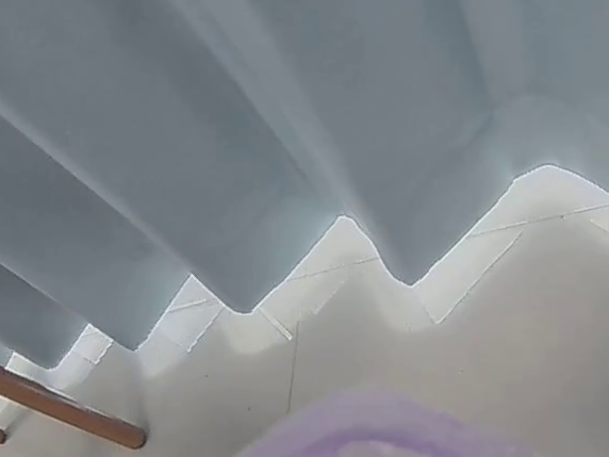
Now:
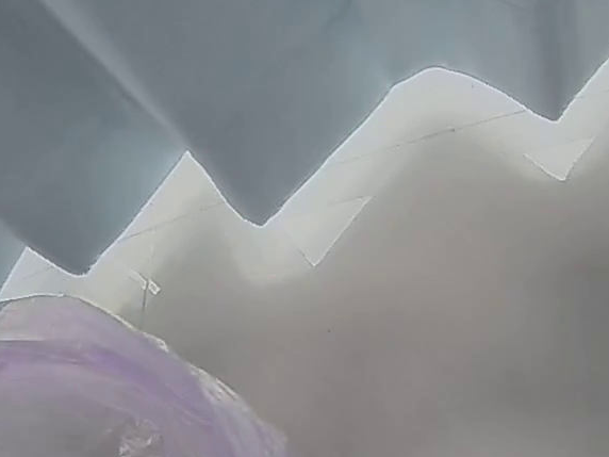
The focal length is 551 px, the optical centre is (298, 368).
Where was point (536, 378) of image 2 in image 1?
out of view
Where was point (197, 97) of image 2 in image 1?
[376, 182]
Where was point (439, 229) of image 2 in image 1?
[551, 295]
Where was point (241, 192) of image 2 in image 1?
[399, 256]
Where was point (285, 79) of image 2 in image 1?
[440, 171]
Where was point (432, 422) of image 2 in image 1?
[546, 442]
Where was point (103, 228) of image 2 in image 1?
[269, 275]
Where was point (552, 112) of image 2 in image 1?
out of view
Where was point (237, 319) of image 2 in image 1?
[387, 356]
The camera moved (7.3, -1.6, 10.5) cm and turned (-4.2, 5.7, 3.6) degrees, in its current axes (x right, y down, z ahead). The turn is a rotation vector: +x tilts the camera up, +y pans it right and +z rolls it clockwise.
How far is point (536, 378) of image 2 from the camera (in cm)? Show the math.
Match in image 1: out of view, so can't triangulate
Estimated depth ≈ 29.8 cm
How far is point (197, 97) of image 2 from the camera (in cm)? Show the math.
Match in image 1: (376, 182)
Lens distortion: too large to triangulate
Estimated depth ≈ 32.2 cm
